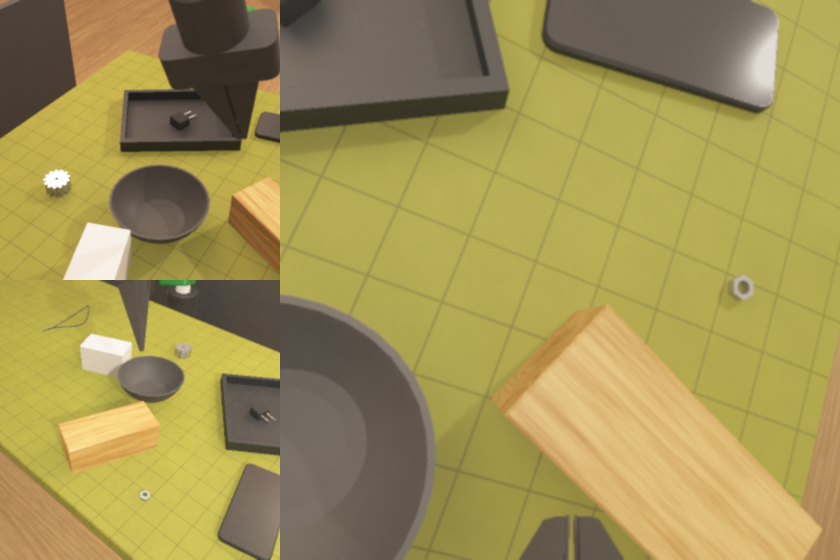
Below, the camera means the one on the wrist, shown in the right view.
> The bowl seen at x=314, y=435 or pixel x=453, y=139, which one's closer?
The bowl seen at x=314, y=435
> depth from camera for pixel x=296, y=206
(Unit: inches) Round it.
About 9 inches
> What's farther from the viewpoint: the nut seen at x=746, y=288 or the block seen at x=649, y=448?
The nut
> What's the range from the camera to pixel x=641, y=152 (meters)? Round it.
About 0.27 meters
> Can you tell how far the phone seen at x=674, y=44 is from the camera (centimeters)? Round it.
About 27 centimeters
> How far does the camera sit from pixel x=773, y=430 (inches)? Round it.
About 11 inches
